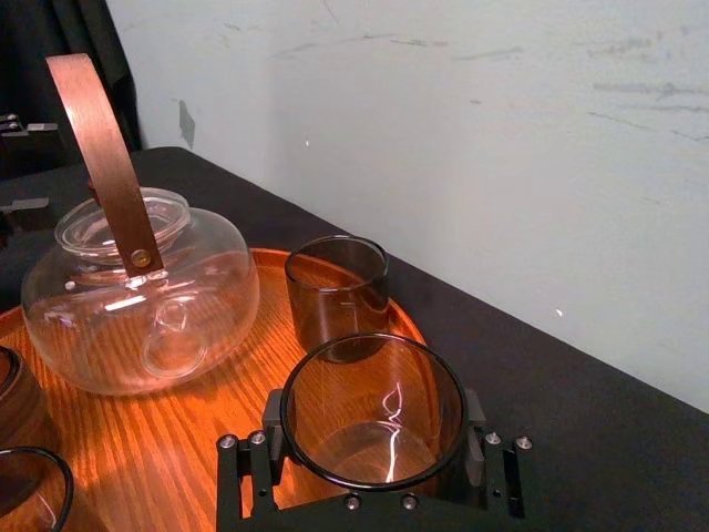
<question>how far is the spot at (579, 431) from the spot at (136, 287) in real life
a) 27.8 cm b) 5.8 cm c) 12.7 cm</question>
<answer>a</answer>
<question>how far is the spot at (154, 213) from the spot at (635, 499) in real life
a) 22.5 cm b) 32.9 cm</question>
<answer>b</answer>
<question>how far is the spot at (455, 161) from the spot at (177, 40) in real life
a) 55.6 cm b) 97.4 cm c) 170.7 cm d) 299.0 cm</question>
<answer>a</answer>
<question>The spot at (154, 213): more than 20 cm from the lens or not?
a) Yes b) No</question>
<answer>a</answer>
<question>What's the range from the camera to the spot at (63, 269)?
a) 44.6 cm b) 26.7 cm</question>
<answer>b</answer>
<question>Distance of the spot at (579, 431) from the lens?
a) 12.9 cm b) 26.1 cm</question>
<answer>b</answer>
